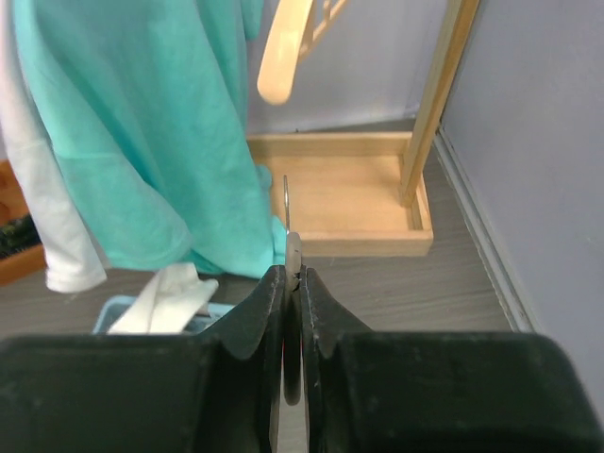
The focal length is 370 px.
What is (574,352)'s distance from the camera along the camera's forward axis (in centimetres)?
50.1

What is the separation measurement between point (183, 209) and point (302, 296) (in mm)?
407

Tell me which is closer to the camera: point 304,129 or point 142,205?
point 142,205

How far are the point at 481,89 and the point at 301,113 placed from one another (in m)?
0.345

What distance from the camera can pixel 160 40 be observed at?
0.345 meters

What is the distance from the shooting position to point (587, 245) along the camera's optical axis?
46.0cm

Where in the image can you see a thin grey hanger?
(293,247)

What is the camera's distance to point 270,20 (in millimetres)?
624

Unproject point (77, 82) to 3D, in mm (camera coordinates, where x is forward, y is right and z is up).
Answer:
(265, -158, 107)

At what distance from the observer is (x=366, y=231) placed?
57.6 cm

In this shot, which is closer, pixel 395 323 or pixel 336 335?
pixel 336 335

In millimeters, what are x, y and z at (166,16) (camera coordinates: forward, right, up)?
(343, -122, 200)

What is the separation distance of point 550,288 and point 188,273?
517 millimetres

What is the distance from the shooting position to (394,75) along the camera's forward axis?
734 millimetres

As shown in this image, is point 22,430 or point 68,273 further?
point 68,273

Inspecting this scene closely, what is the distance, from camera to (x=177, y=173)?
0.432 meters

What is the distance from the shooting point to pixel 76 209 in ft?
1.012

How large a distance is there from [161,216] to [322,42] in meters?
0.489
